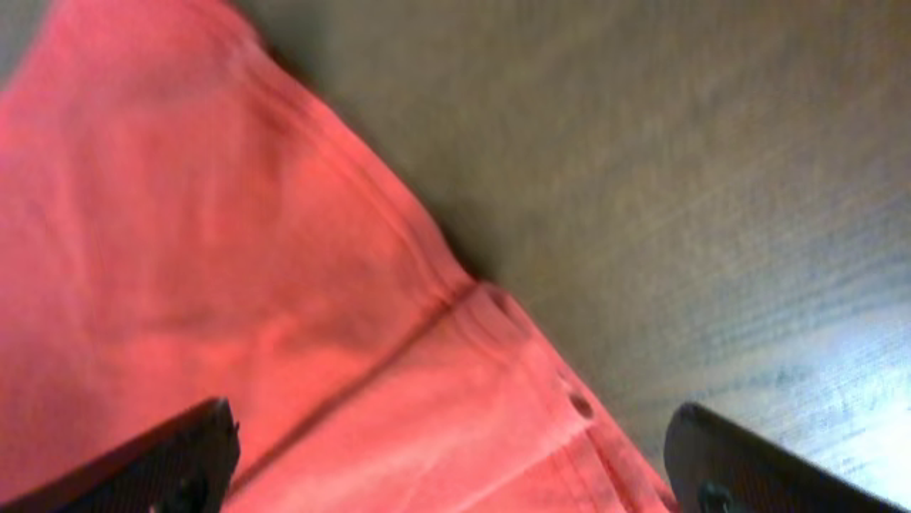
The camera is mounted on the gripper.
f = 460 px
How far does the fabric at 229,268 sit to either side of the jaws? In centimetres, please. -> 9.9 centimetres to the left
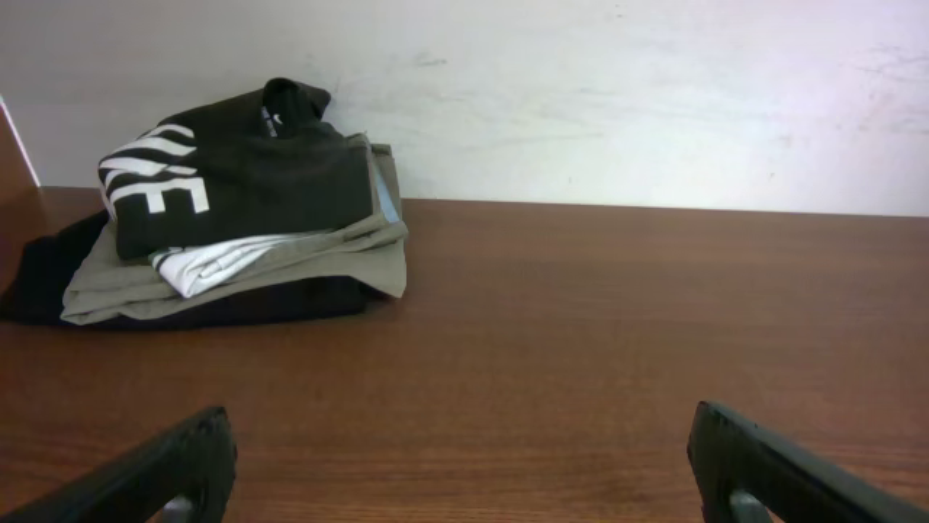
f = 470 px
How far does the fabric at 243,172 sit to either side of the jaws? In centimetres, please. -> 20.0 centimetres to the left
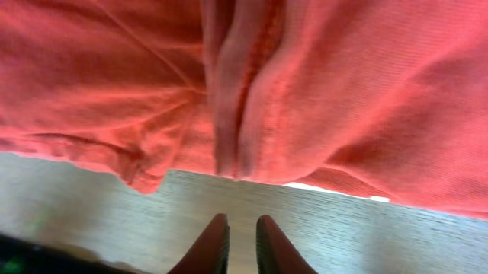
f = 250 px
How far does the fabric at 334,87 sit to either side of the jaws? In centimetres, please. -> 3.6 centimetres to the right
